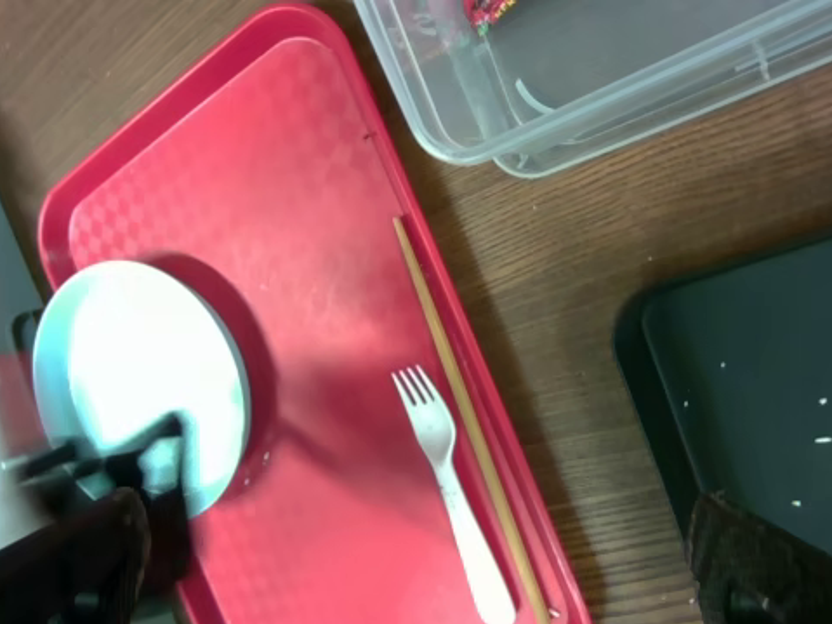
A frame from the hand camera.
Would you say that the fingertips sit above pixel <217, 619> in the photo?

Yes.

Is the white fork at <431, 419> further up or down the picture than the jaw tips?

Up.

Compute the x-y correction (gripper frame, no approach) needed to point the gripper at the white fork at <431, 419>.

0.7 cm right, 11.5 cm down.

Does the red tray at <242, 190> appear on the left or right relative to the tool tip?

Left.

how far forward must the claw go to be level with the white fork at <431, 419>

Approx. 18.9 cm.

